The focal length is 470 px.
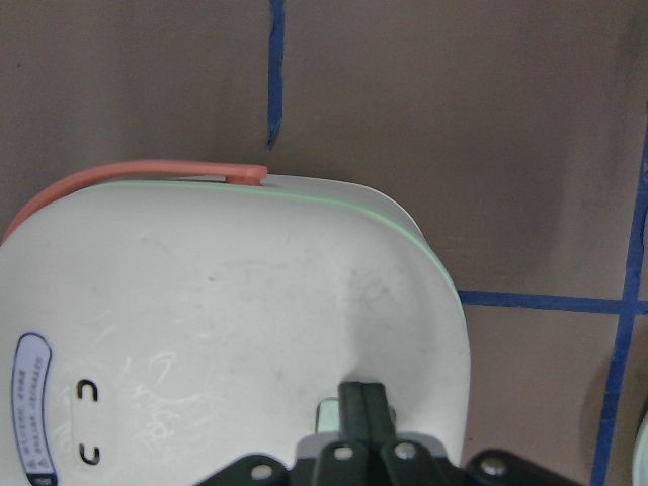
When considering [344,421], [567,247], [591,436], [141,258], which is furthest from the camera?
[591,436]

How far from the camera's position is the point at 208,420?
0.158 meters

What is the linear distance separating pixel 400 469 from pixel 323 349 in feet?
0.162

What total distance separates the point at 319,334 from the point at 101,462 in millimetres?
95

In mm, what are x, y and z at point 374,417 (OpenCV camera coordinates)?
(13, 51, 133)

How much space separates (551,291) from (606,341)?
53 millimetres

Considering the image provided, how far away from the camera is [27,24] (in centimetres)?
32.9

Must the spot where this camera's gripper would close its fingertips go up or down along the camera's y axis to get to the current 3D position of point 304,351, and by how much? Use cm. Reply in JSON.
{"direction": "up", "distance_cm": 2.4}

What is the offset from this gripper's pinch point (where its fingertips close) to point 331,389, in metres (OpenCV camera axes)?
(-0.010, -0.012, -0.008)

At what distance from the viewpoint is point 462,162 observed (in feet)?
1.021

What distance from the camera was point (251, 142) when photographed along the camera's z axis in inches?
12.83

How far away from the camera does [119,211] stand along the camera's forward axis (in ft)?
0.525

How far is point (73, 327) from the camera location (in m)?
0.159

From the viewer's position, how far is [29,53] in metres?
0.333

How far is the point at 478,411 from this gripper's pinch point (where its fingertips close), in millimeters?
220

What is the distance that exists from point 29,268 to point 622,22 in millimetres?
339

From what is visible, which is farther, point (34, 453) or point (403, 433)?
point (34, 453)

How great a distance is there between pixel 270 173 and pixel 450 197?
4.91 inches

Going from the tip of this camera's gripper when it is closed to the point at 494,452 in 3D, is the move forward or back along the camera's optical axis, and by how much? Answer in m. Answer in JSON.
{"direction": "back", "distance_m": 0.050}

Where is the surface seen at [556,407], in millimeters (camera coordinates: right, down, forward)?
(163, 121, 337)

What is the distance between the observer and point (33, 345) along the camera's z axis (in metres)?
0.163

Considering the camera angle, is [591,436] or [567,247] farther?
[591,436]

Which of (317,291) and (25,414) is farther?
(25,414)

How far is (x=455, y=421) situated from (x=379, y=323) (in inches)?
1.81

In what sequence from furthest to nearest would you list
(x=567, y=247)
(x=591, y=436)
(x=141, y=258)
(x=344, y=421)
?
1. (x=591, y=436)
2. (x=567, y=247)
3. (x=141, y=258)
4. (x=344, y=421)

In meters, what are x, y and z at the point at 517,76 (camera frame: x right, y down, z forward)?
(0.119, -0.104, 0.297)

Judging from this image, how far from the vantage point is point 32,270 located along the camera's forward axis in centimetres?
16.0
